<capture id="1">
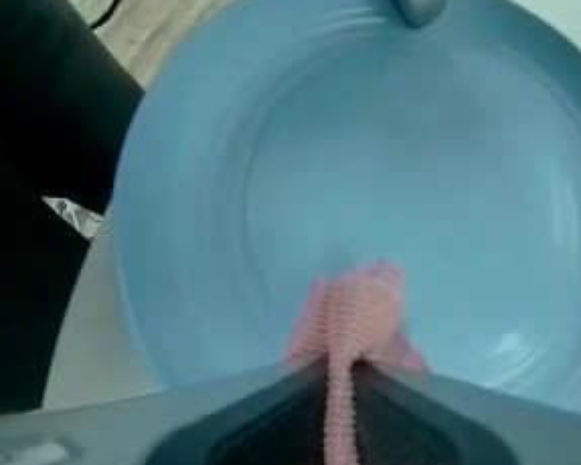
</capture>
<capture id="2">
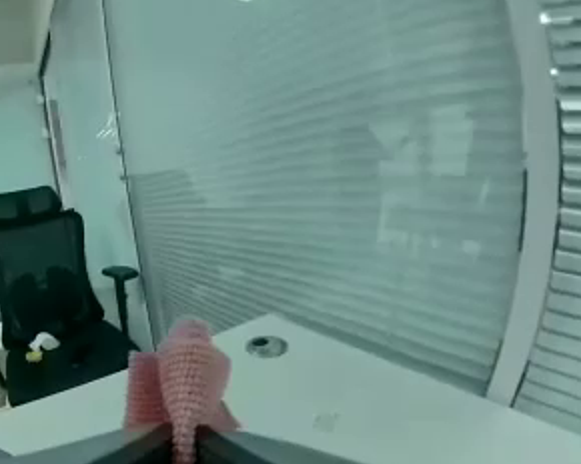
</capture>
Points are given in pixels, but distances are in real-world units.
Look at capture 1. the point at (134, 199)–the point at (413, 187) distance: 12.5 centimetres.
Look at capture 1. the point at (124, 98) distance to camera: 30.6 centimetres.
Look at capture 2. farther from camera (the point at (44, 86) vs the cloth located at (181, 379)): The point at (44, 86).
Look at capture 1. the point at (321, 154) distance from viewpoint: 14.3 centimetres.
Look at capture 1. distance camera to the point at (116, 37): 113.9 centimetres.
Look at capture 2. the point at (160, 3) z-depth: 66.6 centimetres.
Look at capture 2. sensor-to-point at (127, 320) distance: 111.5 centimetres.
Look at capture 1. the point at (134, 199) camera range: 11.7 centimetres.
